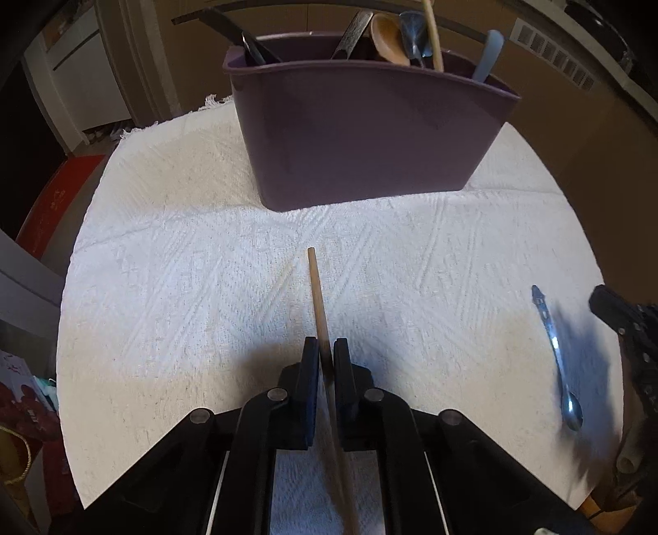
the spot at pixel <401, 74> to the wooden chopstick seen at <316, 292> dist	13 cm
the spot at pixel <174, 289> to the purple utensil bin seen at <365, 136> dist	15 cm
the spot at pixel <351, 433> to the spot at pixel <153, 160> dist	28 cm
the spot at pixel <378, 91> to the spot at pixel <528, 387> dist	21 cm
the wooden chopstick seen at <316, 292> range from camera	15 cm
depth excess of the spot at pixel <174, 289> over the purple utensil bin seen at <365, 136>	2 cm
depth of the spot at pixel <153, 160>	19 cm
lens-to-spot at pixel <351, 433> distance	7 cm
